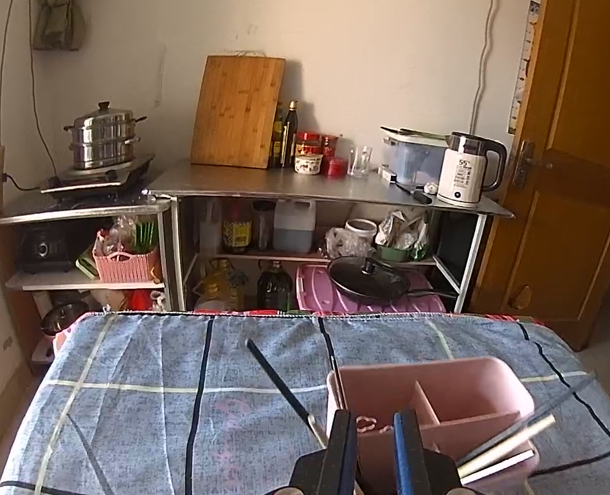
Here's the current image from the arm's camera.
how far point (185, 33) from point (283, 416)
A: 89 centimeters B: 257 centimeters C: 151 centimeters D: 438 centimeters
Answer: C
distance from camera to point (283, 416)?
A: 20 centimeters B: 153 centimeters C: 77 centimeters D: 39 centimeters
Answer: D
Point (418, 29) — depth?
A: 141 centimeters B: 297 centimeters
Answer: A
